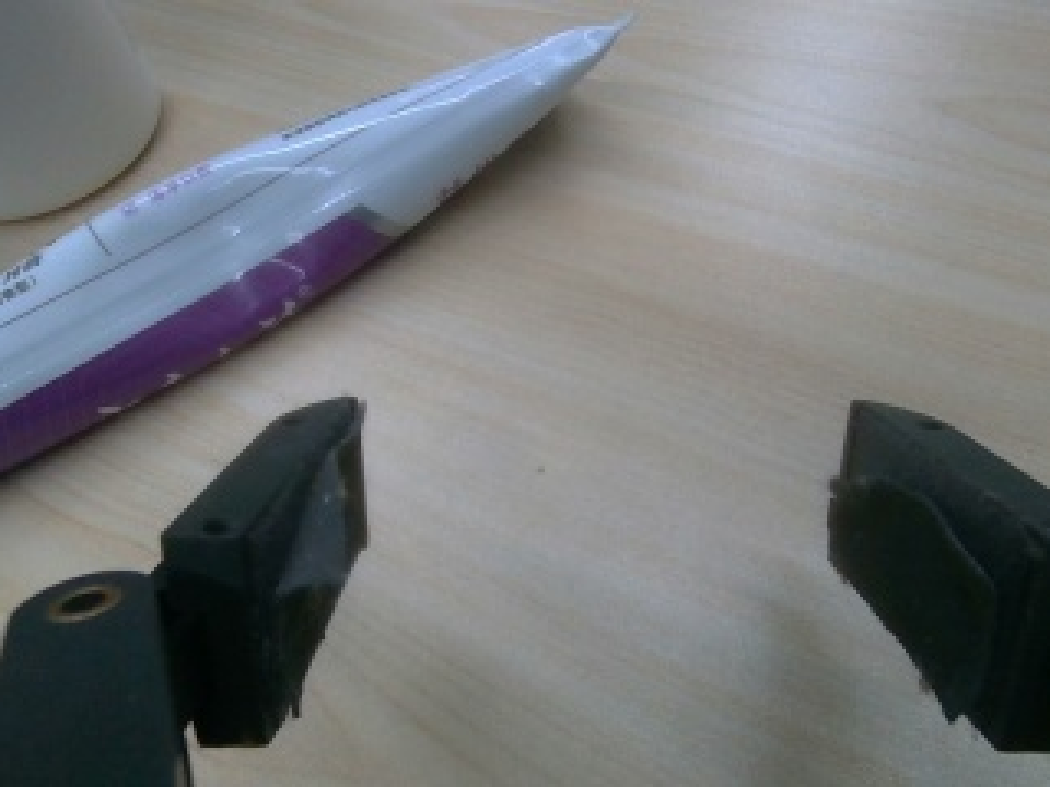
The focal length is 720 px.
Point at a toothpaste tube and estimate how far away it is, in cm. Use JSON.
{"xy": [178, 273], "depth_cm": 14.5}
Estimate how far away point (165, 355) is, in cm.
14.6
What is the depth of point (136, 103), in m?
0.195
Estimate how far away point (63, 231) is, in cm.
19.2
